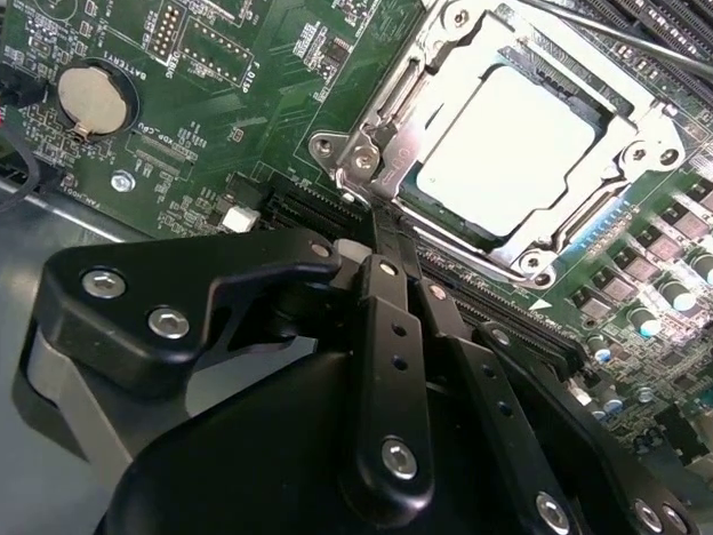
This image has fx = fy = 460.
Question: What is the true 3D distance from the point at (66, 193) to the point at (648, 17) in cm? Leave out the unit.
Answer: 18.7

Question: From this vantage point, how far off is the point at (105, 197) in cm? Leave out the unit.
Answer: 15.5

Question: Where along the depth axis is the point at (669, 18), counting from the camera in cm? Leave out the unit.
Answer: 12.1

